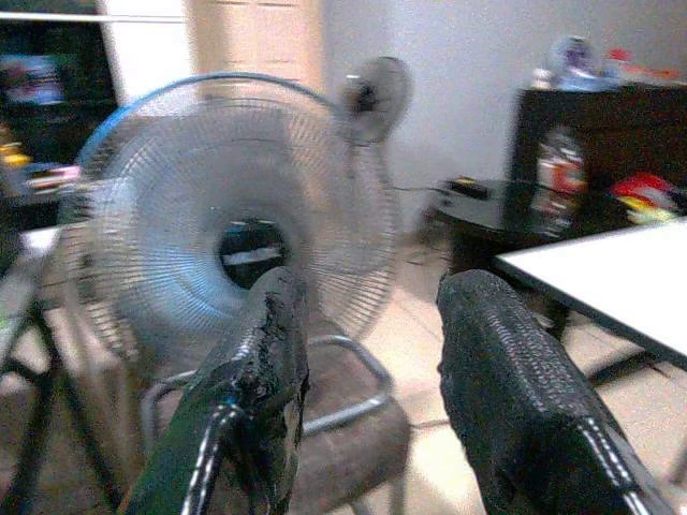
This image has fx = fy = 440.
<question>From the camera's point of view, is the surface at (251, 400) or the surface at (100, 262) farther away?
1: the surface at (251, 400) 2: the surface at (100, 262)</question>
<answer>2</answer>
<question>If I drew a straight line from the surface at (76, 188) to the surface at (251, 400), how long would it be?
1: 56.4cm 2: 105.0cm</question>
<answer>1</answer>
<question>Give an estimate of the distance between the surface at (332, 148) and the surface at (175, 304).
1: 20.2cm 2: 29.1cm</question>
<answer>2</answer>
<question>What's the distance to the surface at (332, 148) from the camera position?
1: 59.9cm 2: 32.0cm 3: 112.0cm</question>
<answer>1</answer>
<question>Can you tell how far the surface at (175, 304) is from the camera?
1: 55.3cm 2: 104.0cm</question>
<answer>1</answer>
<question>what depth is the surface at (225, 221) at
1: 25.4cm 2: 121.7cm 3: 55.6cm 4: 266.2cm</question>
<answer>3</answer>
<question>What is the direct line distance between the surface at (100, 262) and the surface at (208, 140)?
1: 20.2cm 2: 12.9cm 3: 8.2cm 4: 5.3cm</question>
<answer>1</answer>
